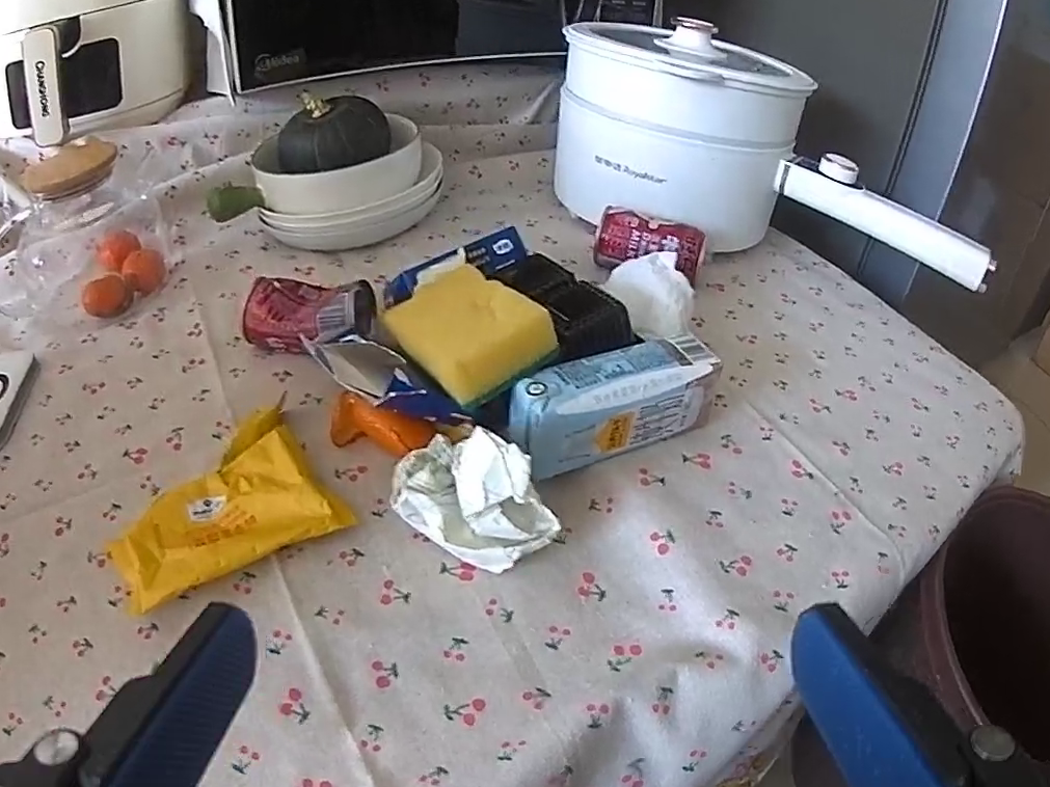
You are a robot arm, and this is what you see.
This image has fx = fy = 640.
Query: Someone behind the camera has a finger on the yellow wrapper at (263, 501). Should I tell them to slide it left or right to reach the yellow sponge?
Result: Right
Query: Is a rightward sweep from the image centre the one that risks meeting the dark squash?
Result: No
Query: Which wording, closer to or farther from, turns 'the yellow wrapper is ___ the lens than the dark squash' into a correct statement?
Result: Closer to
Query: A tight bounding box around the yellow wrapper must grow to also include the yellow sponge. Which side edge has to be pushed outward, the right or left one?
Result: Right
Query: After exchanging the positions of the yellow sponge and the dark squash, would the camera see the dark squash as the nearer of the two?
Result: Yes
